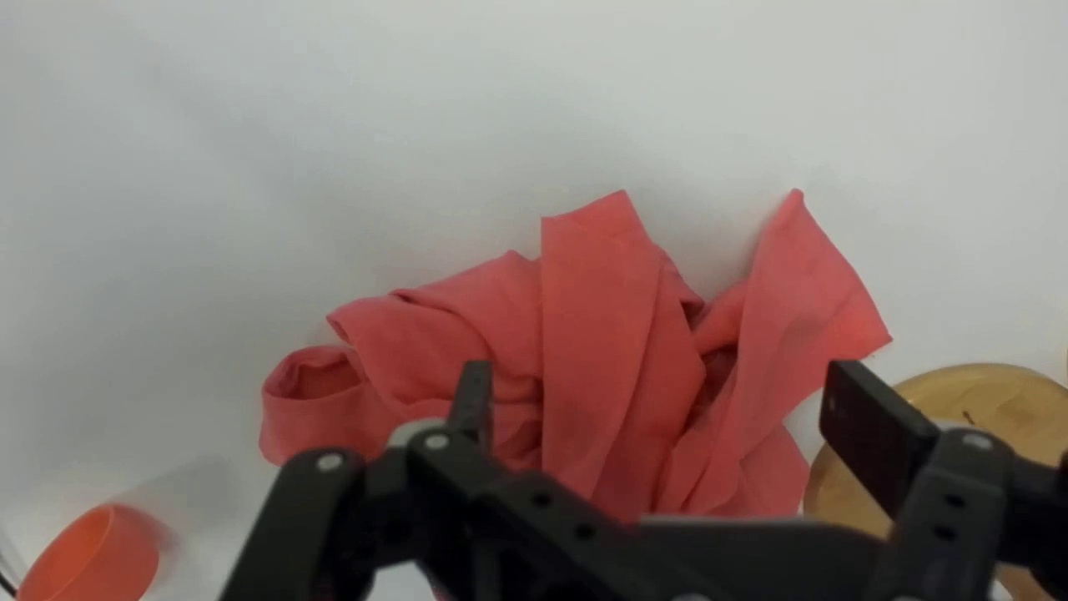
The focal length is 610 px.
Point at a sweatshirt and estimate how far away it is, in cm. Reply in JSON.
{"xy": [597, 318], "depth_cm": 25.9}
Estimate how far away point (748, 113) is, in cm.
27.2
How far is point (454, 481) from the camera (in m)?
0.103
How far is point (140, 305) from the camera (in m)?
0.302
